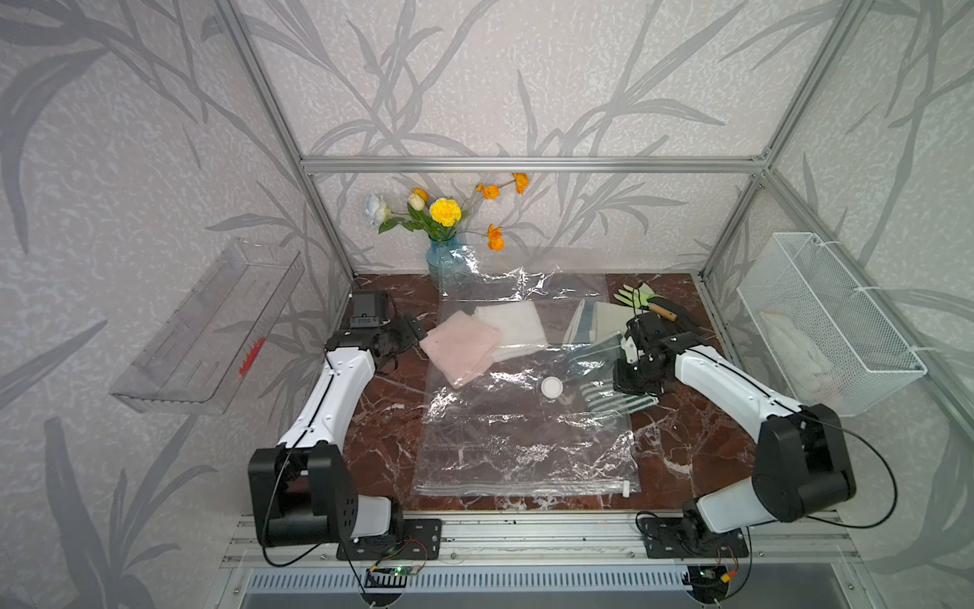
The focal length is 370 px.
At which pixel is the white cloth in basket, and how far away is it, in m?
(812, 375), 0.751 m
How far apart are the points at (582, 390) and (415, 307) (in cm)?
56.2
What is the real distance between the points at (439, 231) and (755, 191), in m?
0.862
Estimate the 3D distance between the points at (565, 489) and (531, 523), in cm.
9.9
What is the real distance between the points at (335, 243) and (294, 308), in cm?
25.2
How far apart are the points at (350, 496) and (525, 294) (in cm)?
73.6
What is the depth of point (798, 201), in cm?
86.7
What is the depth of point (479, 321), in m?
1.075
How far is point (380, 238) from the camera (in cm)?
116.9
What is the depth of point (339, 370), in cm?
53.7
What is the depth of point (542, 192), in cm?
105.3
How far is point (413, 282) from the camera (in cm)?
121.7
